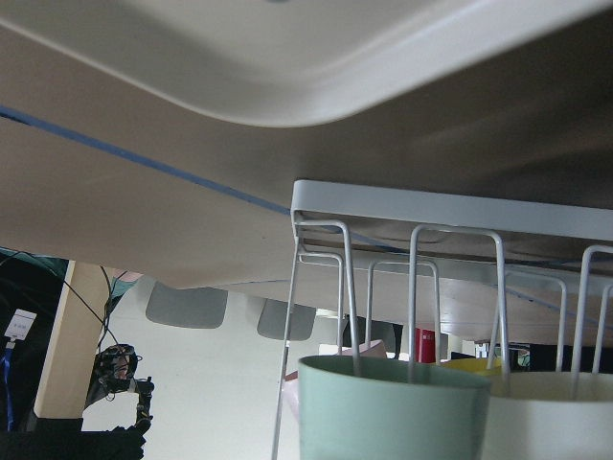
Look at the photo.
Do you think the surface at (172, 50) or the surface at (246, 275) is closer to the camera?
The surface at (172, 50) is closer to the camera.
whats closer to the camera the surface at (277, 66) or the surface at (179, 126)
That's the surface at (277, 66).
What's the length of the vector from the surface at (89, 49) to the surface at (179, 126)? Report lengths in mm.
Around 61mm, point to point.
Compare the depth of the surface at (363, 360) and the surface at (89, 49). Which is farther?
It's the surface at (363, 360).
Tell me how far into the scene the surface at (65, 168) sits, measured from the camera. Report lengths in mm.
226mm or so.
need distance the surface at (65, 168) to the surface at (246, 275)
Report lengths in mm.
297mm or so.
